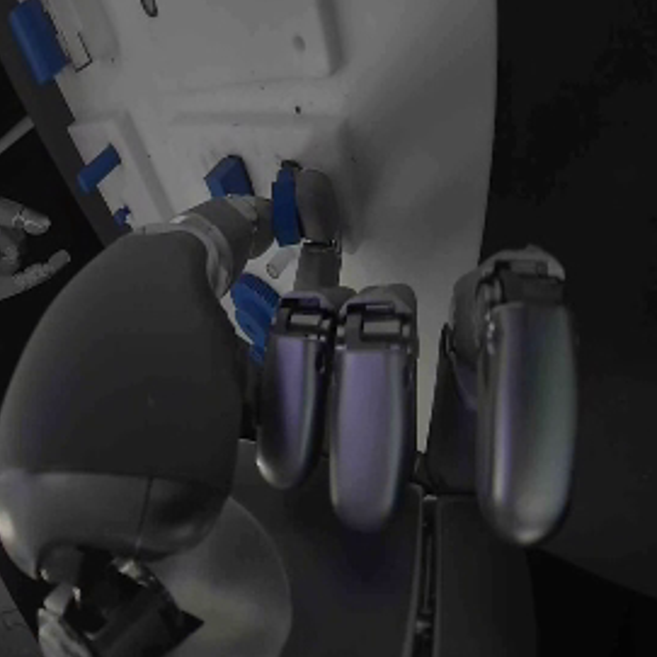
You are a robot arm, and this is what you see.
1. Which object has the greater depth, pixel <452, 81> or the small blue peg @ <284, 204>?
the small blue peg @ <284, 204>
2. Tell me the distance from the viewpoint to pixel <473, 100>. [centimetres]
about 8.7 centimeters
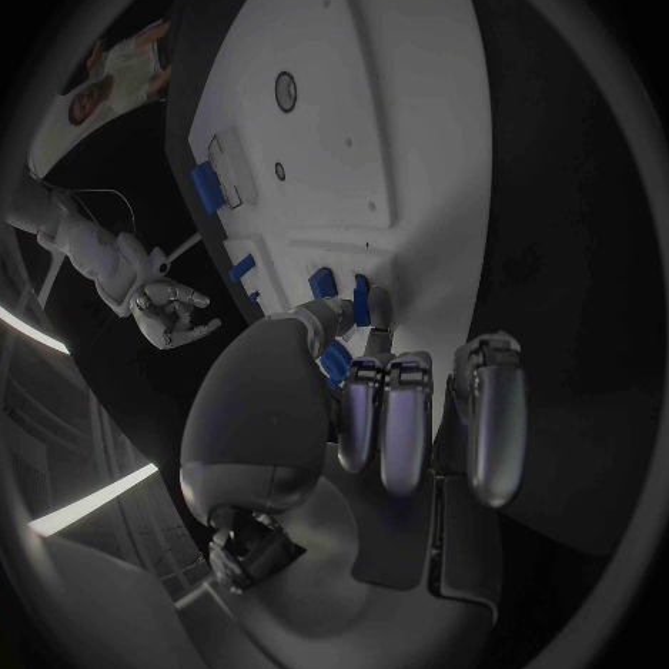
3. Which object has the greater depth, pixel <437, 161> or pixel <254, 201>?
pixel <254, 201>
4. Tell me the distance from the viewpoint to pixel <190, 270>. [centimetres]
about 118.0 centimeters
